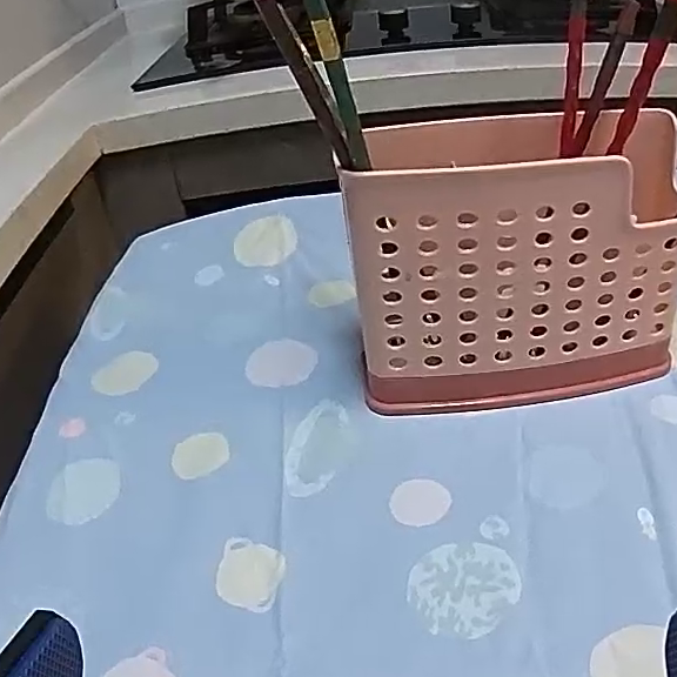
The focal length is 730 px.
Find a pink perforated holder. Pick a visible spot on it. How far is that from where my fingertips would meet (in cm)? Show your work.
Where the fingertips would meet: at (366, 585), depth ≈ 13.1 cm
Pink perforated holder: at (513, 273), depth ≈ 35.1 cm
Ahead = object depth - fingertip depth = 35.1 - 13.1 = 22.0 cm
Right of the fingertips ≈ 7.3 cm
Down from the fingertips ≈ -9.6 cm
Total distance = √(ahead² + right² + down²) = √(22.0² + 7.3² + (-9.6)²) = 25.1 cm
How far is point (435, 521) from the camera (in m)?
0.35
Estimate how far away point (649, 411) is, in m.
0.39
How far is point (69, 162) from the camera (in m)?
0.69
